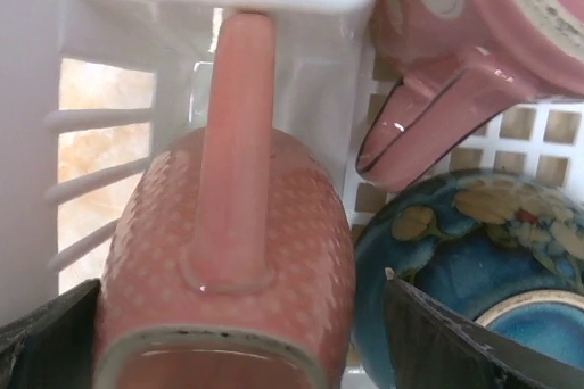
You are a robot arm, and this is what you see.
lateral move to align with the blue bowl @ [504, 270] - Right: 9.0 cm.
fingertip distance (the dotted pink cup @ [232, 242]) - 4.9 cm.
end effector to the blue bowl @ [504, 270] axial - 1.7 cm.
